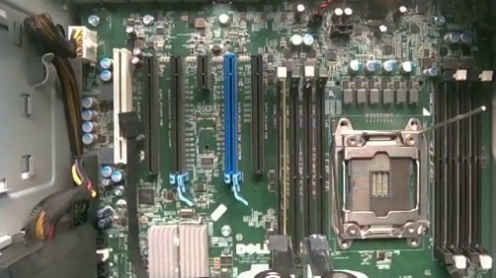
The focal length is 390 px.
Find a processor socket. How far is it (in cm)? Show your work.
Position in the image: (379, 169)
Endpoints: (379, 132), (380, 238)
Span in pixels = √((380 − 379)² + (238 − 132)²) = 106 px
Real span ≈ 8.3 cm
Distance from the camera = focal length × real span ÷ span in pixels = 390 × 8.3 ÷ 106 = 30.5 cm
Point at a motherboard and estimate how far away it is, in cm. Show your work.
Position in the image: (286, 114)
Endpoints: (87, 152), (489, 138)
Span in pixels = √((489 − 87)² + (152 − 138)²) = 402 px
Real span ≈ 31.8 cm
Distance from the camera = focal length × real span ÷ span in pixels = 390 × 31.8 ÷ 402 = 30.9 cm
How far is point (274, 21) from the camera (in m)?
0.305
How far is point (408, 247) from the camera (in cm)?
30.9
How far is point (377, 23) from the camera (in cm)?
30.5
